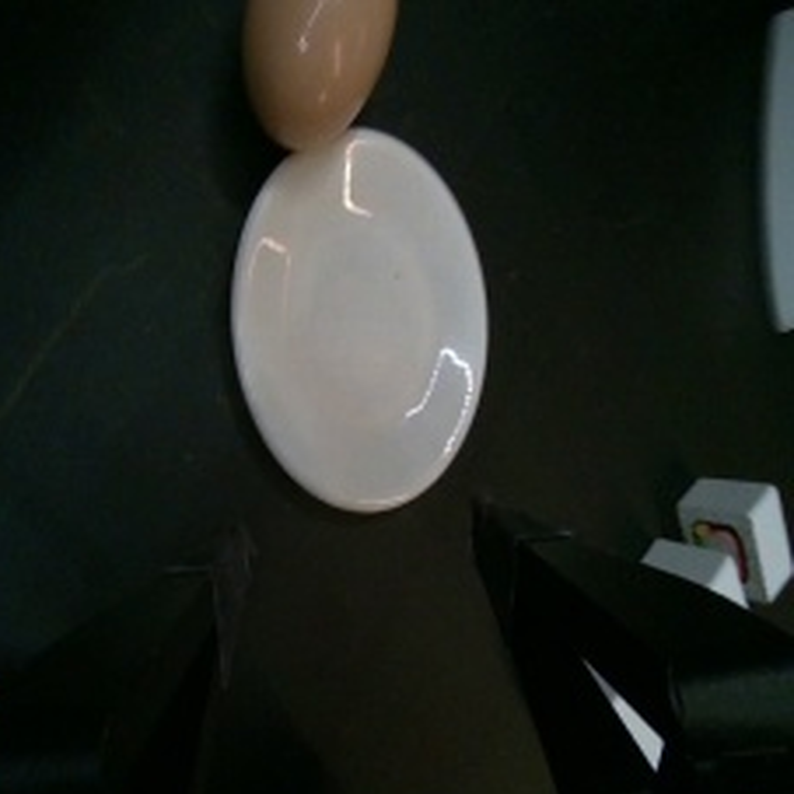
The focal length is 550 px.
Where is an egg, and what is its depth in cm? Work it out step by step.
Location: (316, 57)
Opposite edges: (246, 76), (376, 76)
Size in the image = 376 − 246 = 130 px
Actual size ≈ 4.2 cm
Distance = focal length × actual size / size in the image = 550 × 4.2 / 130 = 17.8 cm
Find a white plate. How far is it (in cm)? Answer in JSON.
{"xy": [365, 323], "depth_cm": 20.6}
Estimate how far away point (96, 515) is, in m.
0.171
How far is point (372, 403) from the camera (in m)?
0.206
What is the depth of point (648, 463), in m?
0.299
